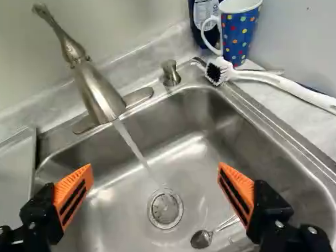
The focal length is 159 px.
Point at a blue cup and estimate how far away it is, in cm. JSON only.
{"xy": [241, 35], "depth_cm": 36.0}
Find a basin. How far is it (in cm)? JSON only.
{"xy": [200, 194], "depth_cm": 47.6}
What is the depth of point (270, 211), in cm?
10.8
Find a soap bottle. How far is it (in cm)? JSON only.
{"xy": [206, 7], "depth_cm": 38.5}
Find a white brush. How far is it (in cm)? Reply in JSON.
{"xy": [287, 85], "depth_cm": 33.8}
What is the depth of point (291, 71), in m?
0.350
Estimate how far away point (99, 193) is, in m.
0.542
